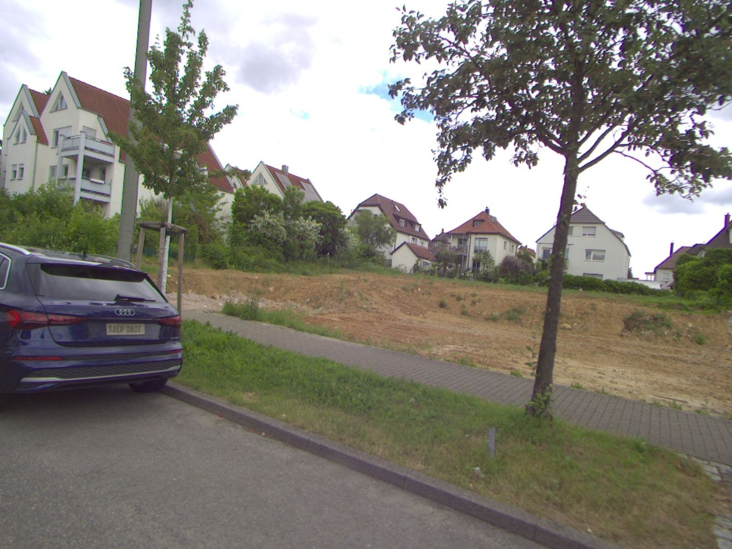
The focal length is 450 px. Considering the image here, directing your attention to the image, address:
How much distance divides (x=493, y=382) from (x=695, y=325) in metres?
19.4

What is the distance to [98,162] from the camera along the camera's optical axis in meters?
32.3

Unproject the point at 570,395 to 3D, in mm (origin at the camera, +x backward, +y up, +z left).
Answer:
(-6581, -1723, -3044)

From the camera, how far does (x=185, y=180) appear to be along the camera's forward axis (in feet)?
24.9

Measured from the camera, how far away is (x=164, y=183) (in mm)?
7727

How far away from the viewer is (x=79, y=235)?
52.0ft

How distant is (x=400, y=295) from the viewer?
23.2m

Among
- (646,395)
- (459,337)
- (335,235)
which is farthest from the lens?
(335,235)

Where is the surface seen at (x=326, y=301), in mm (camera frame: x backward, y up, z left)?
(-20236, -1155, 1746)

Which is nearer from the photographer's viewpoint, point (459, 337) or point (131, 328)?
point (131, 328)

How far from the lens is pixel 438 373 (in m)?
7.20

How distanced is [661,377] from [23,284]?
444 inches

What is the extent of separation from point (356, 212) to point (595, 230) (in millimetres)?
34686

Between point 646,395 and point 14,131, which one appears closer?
point 646,395

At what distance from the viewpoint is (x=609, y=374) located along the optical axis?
9.23 m

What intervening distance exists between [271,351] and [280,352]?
13 cm

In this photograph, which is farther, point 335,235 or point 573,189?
point 335,235

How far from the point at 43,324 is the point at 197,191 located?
14.8 feet

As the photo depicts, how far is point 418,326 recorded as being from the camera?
15.3 m

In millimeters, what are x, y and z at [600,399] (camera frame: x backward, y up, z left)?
(-6421, -1750, -3419)

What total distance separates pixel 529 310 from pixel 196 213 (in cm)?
2202

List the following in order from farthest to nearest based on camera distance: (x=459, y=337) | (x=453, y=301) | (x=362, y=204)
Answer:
(x=362, y=204) > (x=453, y=301) > (x=459, y=337)

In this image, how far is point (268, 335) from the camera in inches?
363
